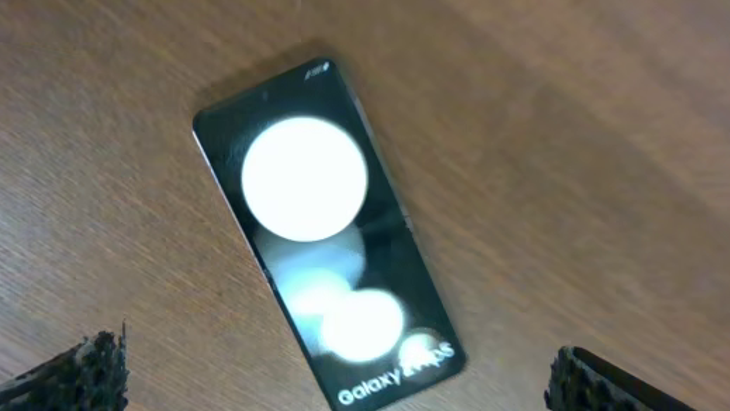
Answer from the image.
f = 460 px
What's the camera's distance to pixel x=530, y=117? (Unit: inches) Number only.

8.9

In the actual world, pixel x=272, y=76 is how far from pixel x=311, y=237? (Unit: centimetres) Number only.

7.6

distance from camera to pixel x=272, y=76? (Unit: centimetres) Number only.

20.9

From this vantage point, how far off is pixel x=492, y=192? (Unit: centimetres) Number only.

22.6

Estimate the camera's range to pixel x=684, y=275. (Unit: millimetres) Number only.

242

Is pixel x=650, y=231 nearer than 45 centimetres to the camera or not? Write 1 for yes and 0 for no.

1

